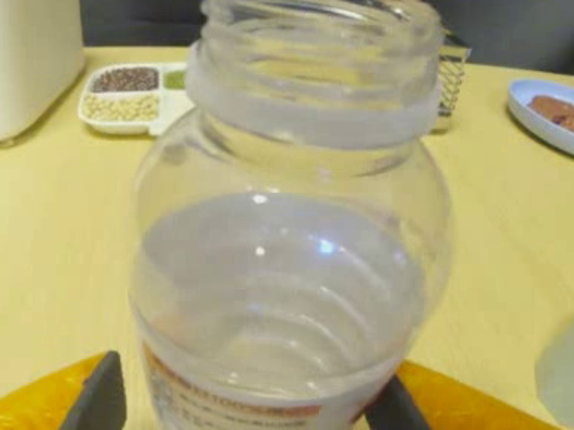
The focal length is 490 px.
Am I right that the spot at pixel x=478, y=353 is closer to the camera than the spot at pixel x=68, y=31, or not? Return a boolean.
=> true
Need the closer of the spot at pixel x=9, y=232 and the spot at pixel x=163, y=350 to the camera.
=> The spot at pixel x=163, y=350, I think.
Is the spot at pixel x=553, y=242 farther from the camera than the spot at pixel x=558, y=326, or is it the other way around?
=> My answer is the spot at pixel x=553, y=242.
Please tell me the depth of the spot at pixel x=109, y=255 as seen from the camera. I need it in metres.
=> Its depth is about 0.270m.
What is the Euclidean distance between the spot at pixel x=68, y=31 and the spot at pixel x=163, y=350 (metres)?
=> Somewhere around 0.450m.
